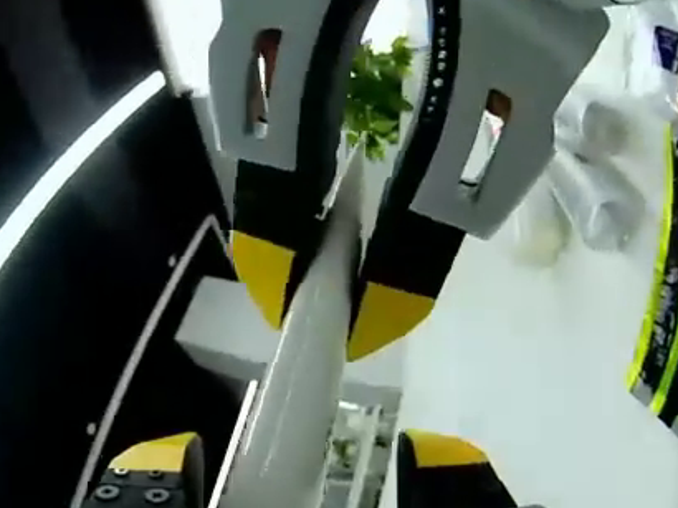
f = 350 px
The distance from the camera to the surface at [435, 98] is 7 centimeters.
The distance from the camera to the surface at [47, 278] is 168 centimeters.
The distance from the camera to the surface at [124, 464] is 7 centimeters.
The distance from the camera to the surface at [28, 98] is 131 centimeters.
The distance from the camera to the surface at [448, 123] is 7 centimeters.
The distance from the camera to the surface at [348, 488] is 275 centimeters.
